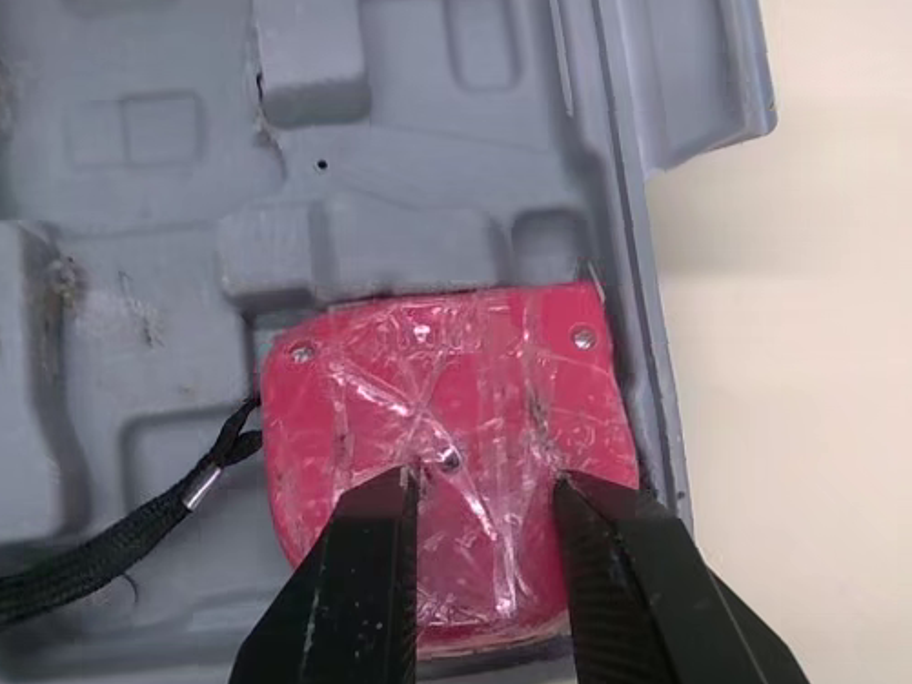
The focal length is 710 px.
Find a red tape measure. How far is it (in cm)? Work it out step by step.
Pixel: (432, 393)
Edges: (269, 501), (633, 449)
Size in pixels = sqrt((633 - 269)^2 + (501 - 449)^2) = 368 px
Physical size: about 5.5 cm
Depth = focal length * physical size / size in pixels = 710 * 5.5 / 368 = 10.6 cm
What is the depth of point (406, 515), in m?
0.088
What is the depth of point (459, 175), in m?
0.131
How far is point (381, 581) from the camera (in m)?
0.070
